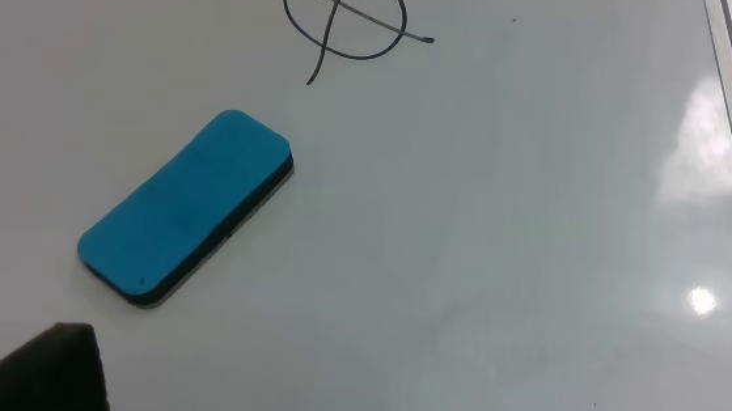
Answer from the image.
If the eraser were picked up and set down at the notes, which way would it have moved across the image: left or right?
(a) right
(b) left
(a)
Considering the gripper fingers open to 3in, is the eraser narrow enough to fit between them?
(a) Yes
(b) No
(a)
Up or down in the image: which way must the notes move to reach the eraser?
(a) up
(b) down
(b)
